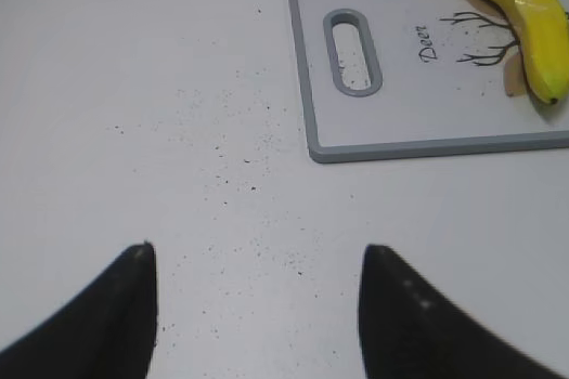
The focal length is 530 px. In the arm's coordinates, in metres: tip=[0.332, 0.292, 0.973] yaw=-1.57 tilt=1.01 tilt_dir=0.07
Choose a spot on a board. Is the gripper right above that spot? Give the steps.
Board: pixel (417, 144)
Going straight down, the gripper lands: below the picture
Offset right in the picture ≈ 0.101 m
Offset up in the picture ≈ 0.184 m
Picture right, in the arm's axes = (cos(yaw), sin(yaw)) = (cos(-1.57), sin(-1.57)) = (0.001, -1.000)
Picture up, in the arm's axes = (-sin(yaw), cos(yaw)) = (1.000, 0.001)
Move = offset right × picture right + offset up × picture up = 0.101 × (0.001, -1.000) + 0.184 × (1.000, 0.001) = (0.184, -0.101) m
Target = tip + move = (0.332, 0.292) + (0.184, -0.101) = (0.516, 0.191) m
Distance to move = √(0.184² + (-0.101)²) = 0.210 m
Lined up (within 0.02 m)? 0.210 ≥ 0.02, so no
